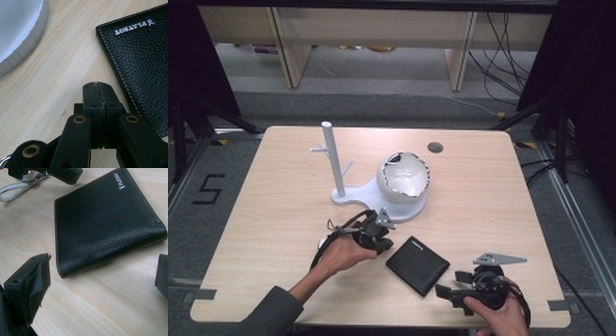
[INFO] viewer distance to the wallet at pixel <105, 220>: 6 inches
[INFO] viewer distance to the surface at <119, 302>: 5 inches
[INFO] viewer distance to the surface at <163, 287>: 3 inches
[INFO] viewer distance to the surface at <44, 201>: 10 inches
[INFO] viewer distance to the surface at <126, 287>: 5 inches
